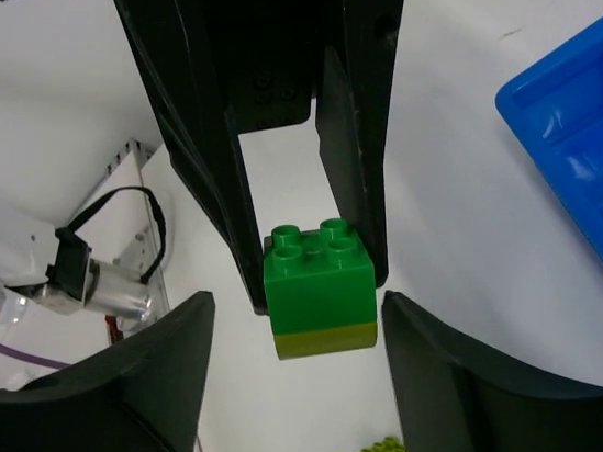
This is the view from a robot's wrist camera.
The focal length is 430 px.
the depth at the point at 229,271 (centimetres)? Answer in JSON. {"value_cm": 50.5}
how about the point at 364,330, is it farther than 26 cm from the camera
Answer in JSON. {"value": false}
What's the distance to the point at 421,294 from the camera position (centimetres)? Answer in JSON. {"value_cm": 34.6}
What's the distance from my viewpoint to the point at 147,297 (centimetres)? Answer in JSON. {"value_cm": 57.1}
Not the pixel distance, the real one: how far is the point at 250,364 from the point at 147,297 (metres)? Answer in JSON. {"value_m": 0.209}
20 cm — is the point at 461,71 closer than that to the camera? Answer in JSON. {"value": false}
